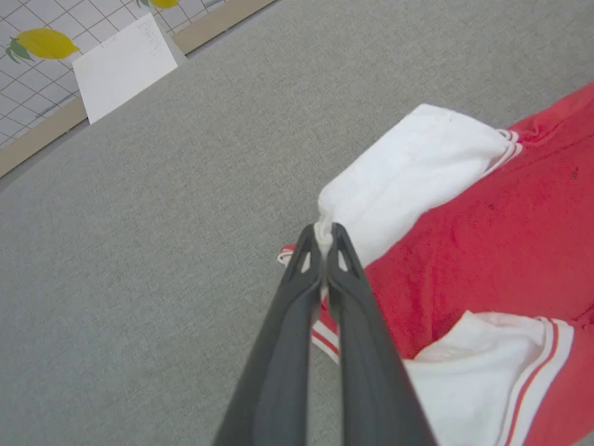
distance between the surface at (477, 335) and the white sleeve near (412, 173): 12.7 cm
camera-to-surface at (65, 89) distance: 74.9 cm
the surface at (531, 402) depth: 18.0 cm
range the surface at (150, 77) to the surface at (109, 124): 37.1 cm
